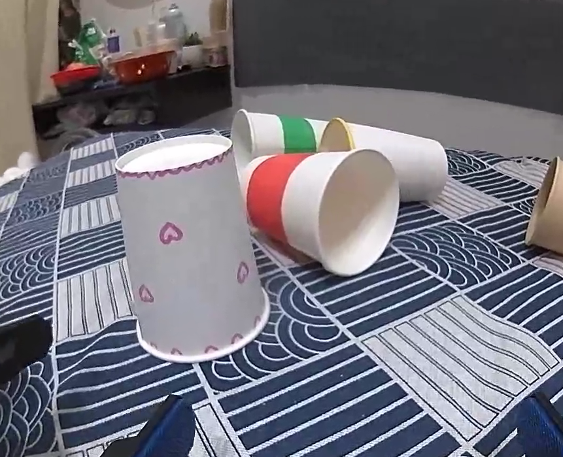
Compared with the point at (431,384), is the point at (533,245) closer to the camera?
No
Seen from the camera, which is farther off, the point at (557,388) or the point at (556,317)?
point at (556,317)
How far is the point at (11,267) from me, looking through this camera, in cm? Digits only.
27.9
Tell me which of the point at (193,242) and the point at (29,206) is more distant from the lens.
point at (29,206)
